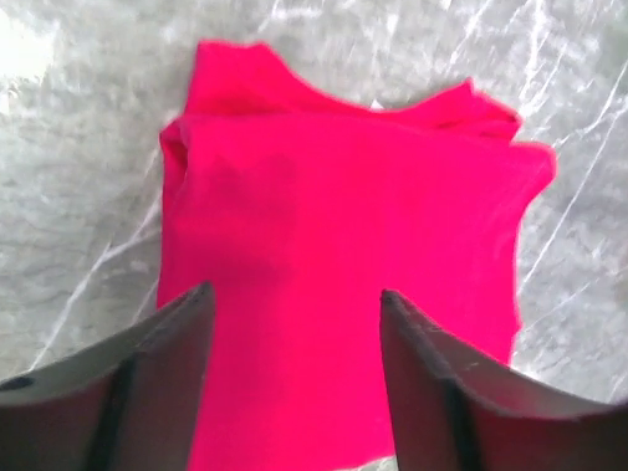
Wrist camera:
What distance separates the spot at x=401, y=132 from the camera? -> 27.6 cm.
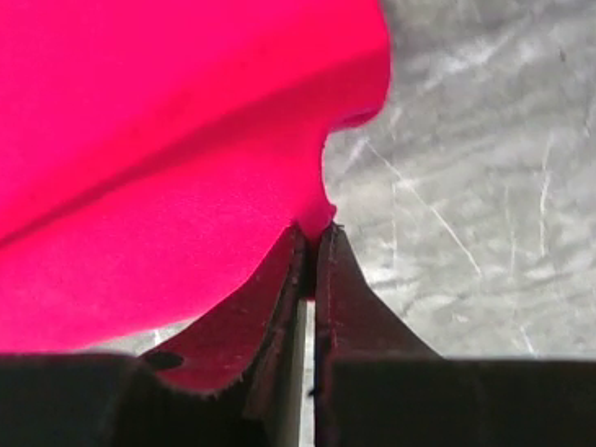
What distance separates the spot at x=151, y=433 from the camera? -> 3.9 cm.
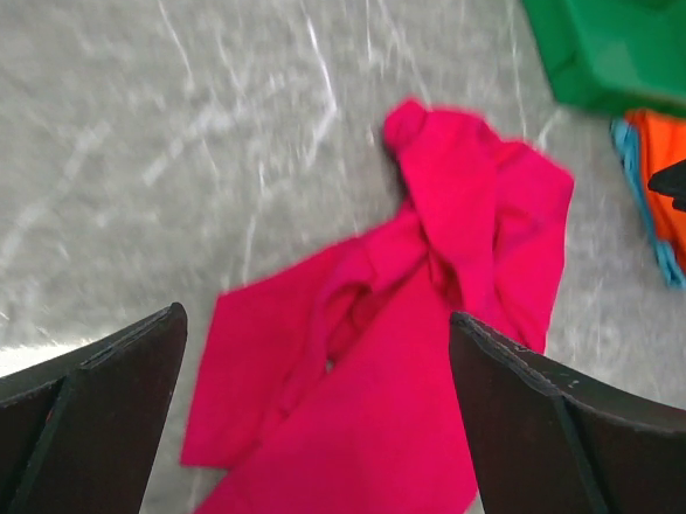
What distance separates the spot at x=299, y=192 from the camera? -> 36.3 cm.
